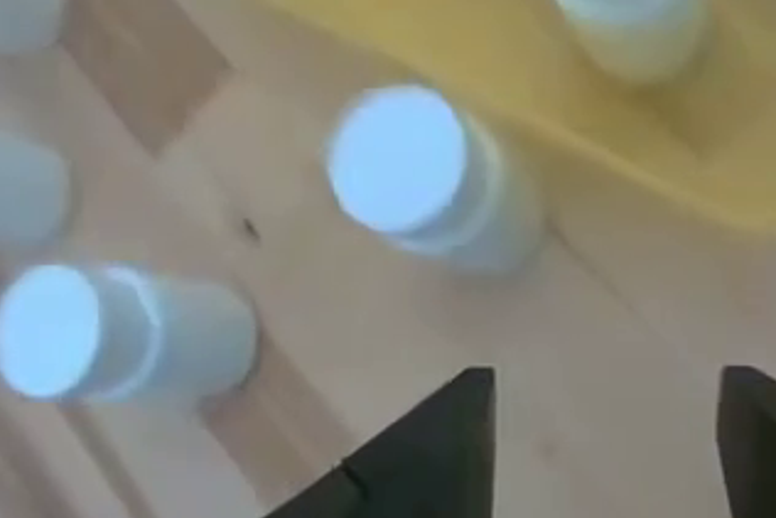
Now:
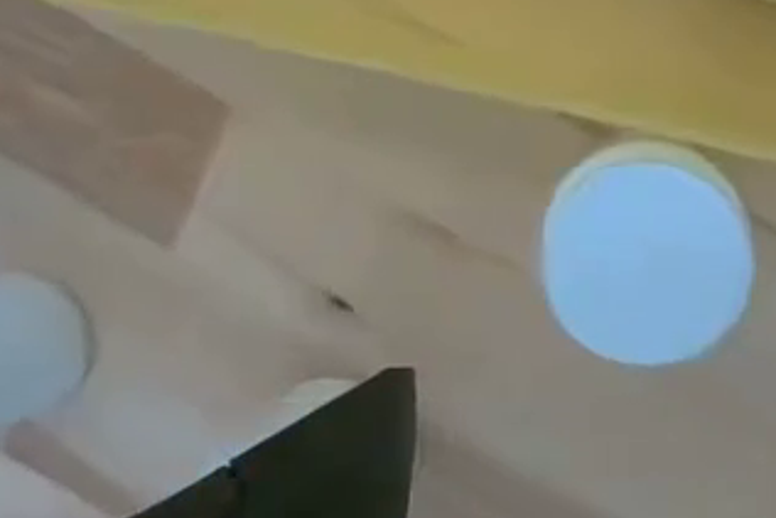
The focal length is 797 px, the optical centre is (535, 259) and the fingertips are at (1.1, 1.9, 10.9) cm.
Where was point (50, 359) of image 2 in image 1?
[35, 208]
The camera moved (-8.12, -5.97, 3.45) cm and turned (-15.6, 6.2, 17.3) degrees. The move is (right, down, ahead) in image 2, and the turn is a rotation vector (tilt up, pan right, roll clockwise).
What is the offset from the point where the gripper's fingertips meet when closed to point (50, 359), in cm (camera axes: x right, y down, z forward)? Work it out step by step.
In image 1: (35, 208)
Lens distortion: small
Without the rotation = (35, 208) rotated by (15.6, -6.2, -17.3) degrees = (-138, 158)
Parallax in y = 158 − 359 = -201 px
Pixels from centre = 158 − 259 = -101 px
Depth = (focal length × move down − pixels from centre × move ahead) ÷ parallax = (797 × (-5.97) − (-101) × 3.45) ÷ (-201) = (-4758.09 − (-348.45)) ÷ (-201) = -4409.64 ÷ (-201) = 21.9 cm
Right of the camera ≈ -13.5 cm
Down from the camera ≈ 2.8 cm
From the fingertips = (right, down, depth) − fingertips = (-13.5, 2.8, 21.9) − (1.1, 1.9, 10.9) = (-14.6, 0.9, 11.0) cm
Is that point where the fingertips would close? no
